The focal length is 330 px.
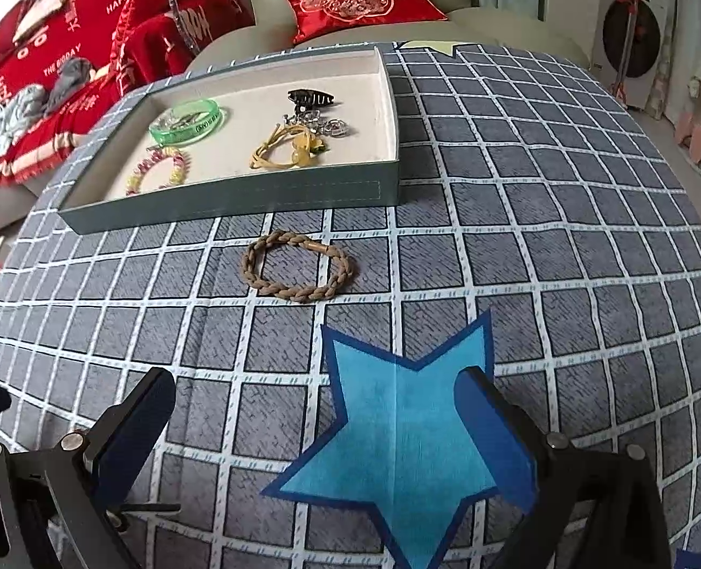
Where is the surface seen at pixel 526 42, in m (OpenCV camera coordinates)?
(0.429, -0.546, 0.533)

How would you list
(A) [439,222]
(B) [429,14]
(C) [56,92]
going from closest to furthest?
(A) [439,222] < (B) [429,14] < (C) [56,92]

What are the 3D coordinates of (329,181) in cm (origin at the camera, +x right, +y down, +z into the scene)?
(-1.2, -6.0, 18.7)

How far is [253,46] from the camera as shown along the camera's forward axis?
618mm

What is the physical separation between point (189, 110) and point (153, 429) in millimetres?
340

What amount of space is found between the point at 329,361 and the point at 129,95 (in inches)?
22.72

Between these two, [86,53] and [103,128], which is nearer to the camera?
[103,128]

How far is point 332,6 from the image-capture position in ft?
2.12

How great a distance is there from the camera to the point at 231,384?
0.16m

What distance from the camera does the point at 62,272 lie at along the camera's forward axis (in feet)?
0.70

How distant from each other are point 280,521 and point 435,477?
0.07 metres

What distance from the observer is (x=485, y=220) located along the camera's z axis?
19.4 centimetres

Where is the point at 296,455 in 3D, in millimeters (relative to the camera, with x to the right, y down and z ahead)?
(-23, 78, 136)

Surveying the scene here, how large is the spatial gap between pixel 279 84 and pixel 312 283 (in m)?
0.27

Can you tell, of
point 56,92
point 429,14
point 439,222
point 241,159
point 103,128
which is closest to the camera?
point 439,222

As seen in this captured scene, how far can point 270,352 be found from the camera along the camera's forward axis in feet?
0.54

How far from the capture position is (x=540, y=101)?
0.27 meters

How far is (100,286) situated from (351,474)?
0.712ft

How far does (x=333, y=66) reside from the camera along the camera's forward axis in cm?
30.2

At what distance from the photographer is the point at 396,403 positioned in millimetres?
145

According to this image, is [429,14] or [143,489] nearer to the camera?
[143,489]

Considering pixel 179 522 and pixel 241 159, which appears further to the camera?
pixel 241 159

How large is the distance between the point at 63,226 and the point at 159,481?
0.951ft
